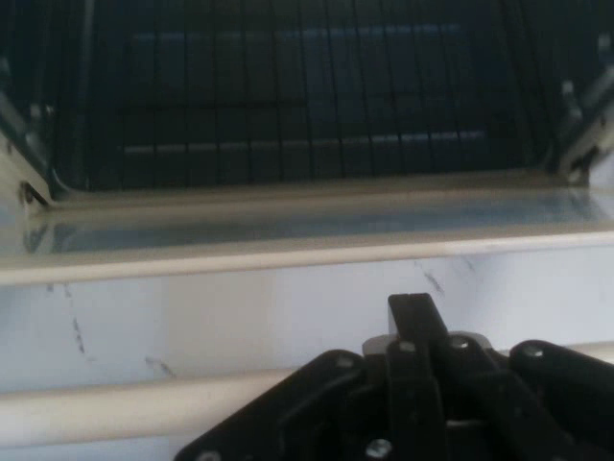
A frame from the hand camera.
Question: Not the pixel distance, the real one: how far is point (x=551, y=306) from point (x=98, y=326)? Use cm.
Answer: It comes to 34.7 centimeters.

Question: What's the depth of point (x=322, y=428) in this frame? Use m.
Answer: It's roughly 0.123 meters from the lens.

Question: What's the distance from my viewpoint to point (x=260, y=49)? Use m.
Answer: 0.509 meters from the camera.

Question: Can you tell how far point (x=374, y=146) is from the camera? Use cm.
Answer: 48.6 centimeters from the camera.

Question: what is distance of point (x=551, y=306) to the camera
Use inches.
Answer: 18.2 inches.

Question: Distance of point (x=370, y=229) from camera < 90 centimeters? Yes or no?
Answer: Yes.

